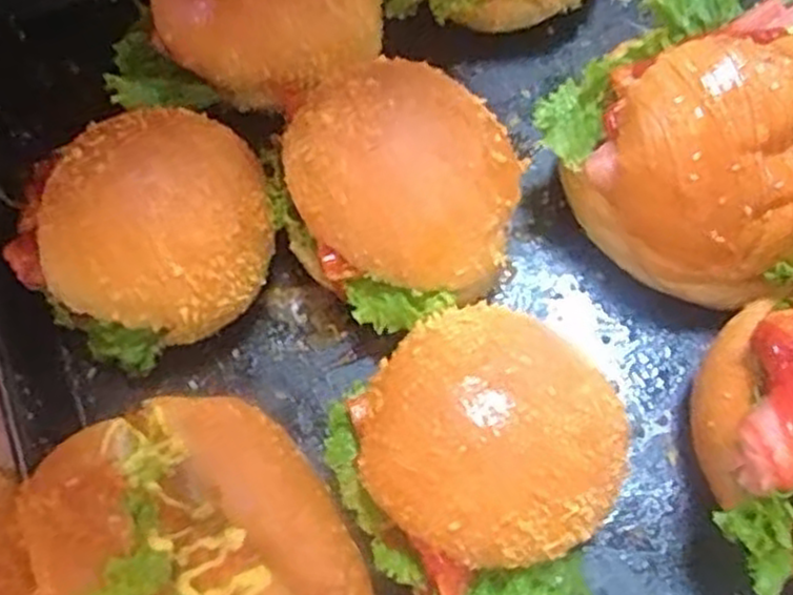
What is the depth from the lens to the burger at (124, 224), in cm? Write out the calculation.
Edge pixels: (241, 138), (62, 320)
True span across the line of sight: about 9.5 cm
Span in pixels = sqrt((241 - 62)^2 + (320 - 138)^2) = 255 px
Focal length: about 790 px
Depth = focal length * true span / span in pixels = 790 * 9.5 / 255 = 29.4 cm
